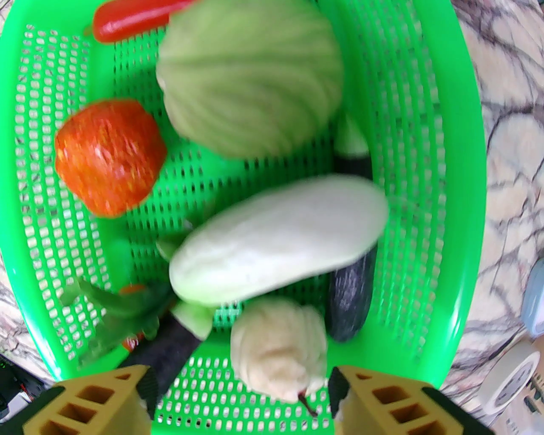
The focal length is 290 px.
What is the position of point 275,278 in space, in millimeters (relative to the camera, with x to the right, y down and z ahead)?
(15, 30, 145)

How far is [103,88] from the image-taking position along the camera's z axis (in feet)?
0.62

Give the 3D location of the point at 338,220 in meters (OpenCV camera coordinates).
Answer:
(0.044, 0.000, 0.129)

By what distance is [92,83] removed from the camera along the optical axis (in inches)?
7.23

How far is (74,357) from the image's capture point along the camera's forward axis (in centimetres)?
16.1

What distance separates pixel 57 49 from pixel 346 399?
0.26 m

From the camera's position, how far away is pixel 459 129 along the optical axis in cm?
9.1

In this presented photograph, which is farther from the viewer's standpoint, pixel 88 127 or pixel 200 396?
pixel 200 396

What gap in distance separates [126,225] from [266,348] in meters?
0.14

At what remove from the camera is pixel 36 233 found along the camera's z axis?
0.477ft

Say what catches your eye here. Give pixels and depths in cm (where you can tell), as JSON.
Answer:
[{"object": "tape roll", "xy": [510, 378]}, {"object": "red chili", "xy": [136, 17], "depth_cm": 14.7}]

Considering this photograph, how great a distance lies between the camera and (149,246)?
0.21 metres

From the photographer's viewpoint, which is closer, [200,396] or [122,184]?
[122,184]

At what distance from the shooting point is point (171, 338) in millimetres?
156

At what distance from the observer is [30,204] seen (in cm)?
14.1

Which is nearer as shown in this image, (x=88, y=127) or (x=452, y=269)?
(x=452, y=269)

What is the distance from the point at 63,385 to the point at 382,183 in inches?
7.62

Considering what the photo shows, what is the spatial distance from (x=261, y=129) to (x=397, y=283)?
0.12 m
